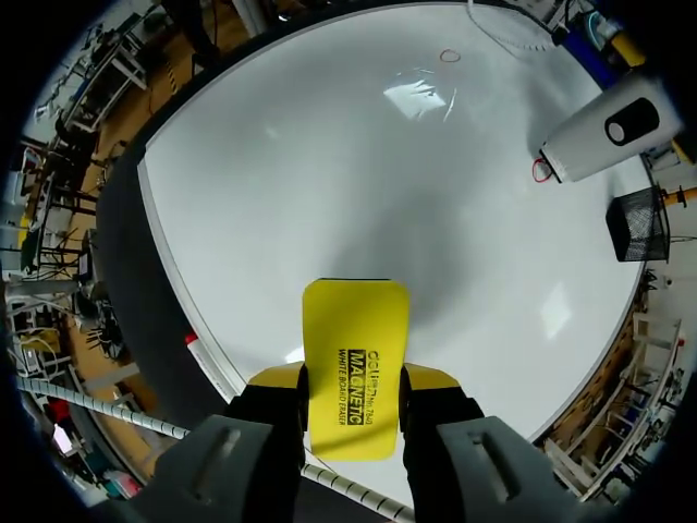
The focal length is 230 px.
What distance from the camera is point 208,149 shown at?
0.556 feet

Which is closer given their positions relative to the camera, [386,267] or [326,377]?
[326,377]

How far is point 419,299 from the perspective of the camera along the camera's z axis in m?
0.16

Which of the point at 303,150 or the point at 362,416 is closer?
the point at 362,416

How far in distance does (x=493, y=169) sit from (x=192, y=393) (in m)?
0.36

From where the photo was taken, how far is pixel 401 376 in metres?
0.09

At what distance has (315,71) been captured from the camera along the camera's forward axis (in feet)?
0.55

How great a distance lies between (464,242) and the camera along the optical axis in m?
0.16

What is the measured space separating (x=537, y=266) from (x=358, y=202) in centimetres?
16.6

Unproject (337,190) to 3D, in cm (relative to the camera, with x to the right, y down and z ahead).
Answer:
(-1.3, -5.7, 16.4)

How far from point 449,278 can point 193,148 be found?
0.885ft

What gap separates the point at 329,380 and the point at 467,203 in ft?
0.51

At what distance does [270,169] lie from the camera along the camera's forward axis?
0.17 m

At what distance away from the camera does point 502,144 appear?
158 millimetres

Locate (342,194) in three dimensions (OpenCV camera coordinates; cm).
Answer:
(-0.9, -5.3, 16.3)

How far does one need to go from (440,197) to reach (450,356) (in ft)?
0.41

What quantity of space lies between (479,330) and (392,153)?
0.16m

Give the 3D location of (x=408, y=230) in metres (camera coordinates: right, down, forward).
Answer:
(0.040, -0.026, 0.161)

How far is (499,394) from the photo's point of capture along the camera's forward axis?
15.6 cm

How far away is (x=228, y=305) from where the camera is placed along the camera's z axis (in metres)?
0.17
